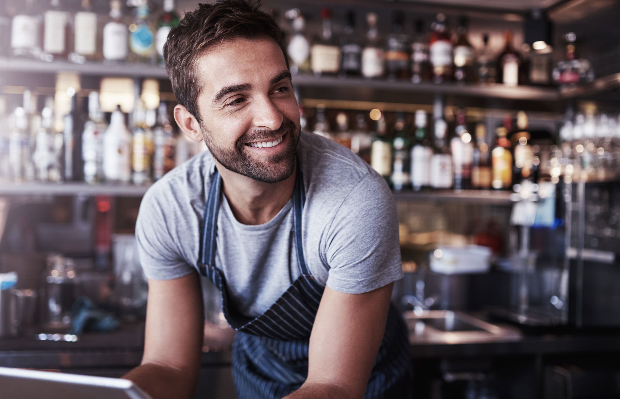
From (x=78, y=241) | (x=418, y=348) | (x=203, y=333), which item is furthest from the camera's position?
(x=78, y=241)

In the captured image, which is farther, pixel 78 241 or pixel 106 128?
pixel 78 241

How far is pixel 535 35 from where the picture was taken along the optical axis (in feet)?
6.89

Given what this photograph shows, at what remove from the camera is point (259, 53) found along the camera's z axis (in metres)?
0.91

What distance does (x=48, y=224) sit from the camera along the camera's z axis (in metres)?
2.97

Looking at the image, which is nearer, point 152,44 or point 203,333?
point 203,333

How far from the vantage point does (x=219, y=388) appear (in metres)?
1.62

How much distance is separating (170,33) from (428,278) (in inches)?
61.7

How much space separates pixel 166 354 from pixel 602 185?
5.83ft

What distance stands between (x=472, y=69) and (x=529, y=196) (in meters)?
0.65

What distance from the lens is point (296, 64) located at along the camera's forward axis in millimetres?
2040

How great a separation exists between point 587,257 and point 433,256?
58 cm

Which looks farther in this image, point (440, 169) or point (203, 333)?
point (440, 169)

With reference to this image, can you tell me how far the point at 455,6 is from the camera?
2131 mm

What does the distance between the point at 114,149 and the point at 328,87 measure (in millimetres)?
793

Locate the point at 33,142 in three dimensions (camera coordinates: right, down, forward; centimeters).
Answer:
(-97, -20, 190)

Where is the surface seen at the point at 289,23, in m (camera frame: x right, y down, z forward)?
(-0.08, -0.70, 2.15)

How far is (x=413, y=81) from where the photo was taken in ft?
6.57

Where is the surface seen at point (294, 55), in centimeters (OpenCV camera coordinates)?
(-6, -54, 204)

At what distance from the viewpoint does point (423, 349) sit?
1.72 meters

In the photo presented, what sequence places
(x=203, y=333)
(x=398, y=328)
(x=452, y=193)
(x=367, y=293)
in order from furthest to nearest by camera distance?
(x=452, y=193), (x=398, y=328), (x=203, y=333), (x=367, y=293)

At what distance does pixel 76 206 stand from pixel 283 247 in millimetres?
2333

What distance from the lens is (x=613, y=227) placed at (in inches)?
80.7
